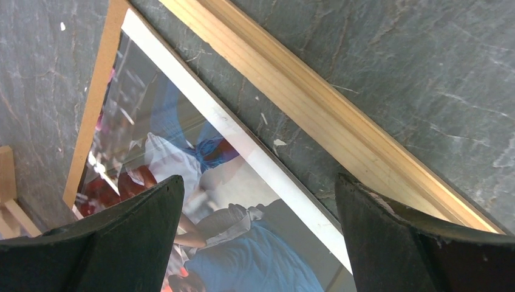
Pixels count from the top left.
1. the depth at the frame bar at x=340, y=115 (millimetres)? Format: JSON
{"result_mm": 135}
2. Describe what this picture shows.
A close view from behind two black gripper fingers shows light wooden strips and a colourful picture with a white edge lying on a dark grey, scuffed surface.
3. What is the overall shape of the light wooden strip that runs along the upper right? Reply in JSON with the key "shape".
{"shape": "long, straight and narrow"}
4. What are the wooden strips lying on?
A dark grey, scuffed surface
